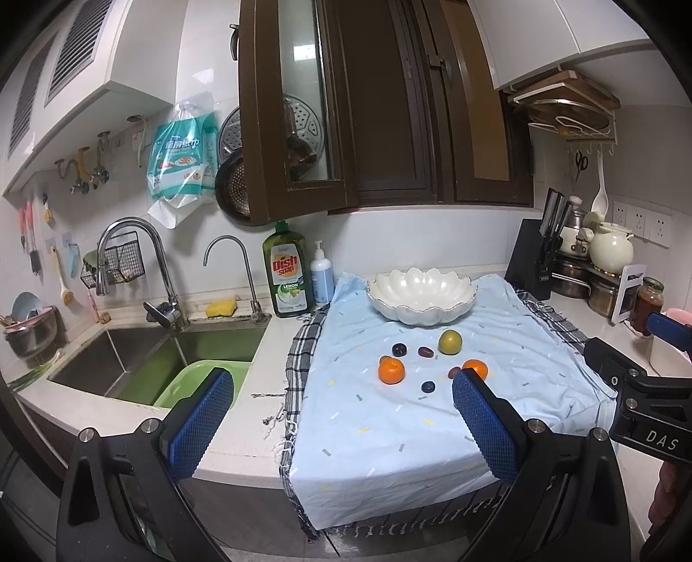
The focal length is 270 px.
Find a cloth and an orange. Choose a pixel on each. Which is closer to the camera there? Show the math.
Cloth: pixel (373, 447), depth ≈ 30.5 cm
Orange: pixel (390, 371), depth ≈ 42.0 cm
Depths: 30.5 < 42.0
Answer: cloth
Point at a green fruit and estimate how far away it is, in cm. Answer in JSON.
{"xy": [450, 340], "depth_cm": 46.6}
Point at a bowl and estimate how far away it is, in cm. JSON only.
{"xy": [414, 297], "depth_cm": 72.8}
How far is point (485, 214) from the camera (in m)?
0.732
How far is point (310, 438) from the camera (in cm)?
32.7
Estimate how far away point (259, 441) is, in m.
0.327
